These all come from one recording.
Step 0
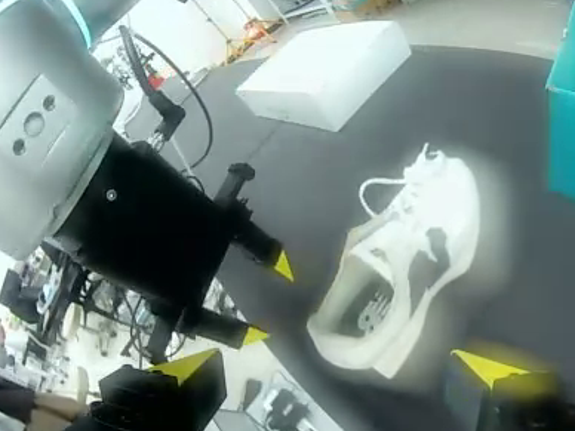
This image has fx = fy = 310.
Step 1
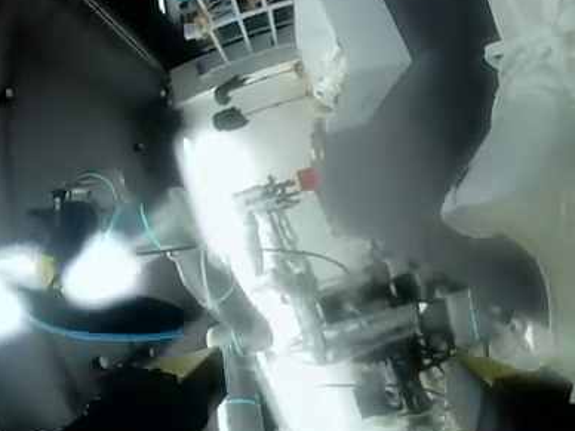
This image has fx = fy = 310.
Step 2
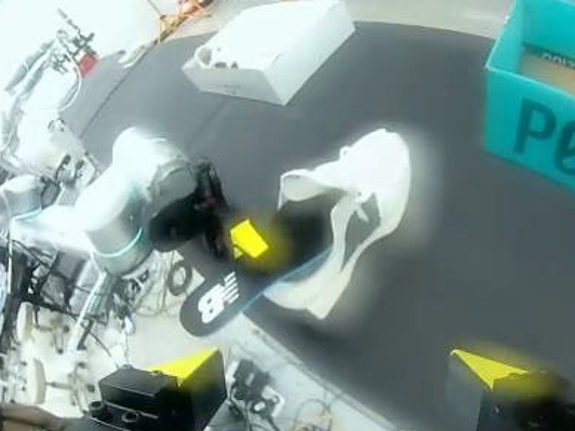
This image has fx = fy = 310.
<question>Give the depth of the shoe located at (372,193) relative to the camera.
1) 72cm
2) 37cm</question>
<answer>2</answer>
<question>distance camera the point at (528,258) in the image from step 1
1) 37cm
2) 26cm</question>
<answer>2</answer>
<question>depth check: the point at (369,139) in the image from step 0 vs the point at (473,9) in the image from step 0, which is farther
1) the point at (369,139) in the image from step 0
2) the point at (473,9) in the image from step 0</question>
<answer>2</answer>
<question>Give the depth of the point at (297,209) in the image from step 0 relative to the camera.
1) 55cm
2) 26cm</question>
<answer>1</answer>
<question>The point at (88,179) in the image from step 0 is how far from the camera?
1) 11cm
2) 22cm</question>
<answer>1</answer>
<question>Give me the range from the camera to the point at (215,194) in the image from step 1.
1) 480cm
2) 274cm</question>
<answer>1</answer>
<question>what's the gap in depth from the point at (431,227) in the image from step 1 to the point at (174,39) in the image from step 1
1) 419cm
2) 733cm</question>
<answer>1</answer>
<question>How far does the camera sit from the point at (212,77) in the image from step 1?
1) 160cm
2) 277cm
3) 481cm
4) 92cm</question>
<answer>3</answer>
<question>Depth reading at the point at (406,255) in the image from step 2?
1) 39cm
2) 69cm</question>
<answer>1</answer>
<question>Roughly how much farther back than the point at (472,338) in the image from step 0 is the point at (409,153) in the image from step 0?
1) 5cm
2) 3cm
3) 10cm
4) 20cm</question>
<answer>4</answer>
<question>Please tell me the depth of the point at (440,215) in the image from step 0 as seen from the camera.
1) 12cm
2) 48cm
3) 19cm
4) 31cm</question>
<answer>4</answer>
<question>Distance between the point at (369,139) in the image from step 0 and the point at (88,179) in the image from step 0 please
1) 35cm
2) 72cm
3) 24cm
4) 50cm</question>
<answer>4</answer>
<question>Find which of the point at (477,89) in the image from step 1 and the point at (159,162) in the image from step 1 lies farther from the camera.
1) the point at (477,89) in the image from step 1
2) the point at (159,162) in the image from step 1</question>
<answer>2</answer>
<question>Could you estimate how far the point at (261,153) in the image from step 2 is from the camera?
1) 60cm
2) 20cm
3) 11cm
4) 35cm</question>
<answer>1</answer>
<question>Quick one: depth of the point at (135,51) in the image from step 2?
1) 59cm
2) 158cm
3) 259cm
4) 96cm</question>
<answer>2</answer>
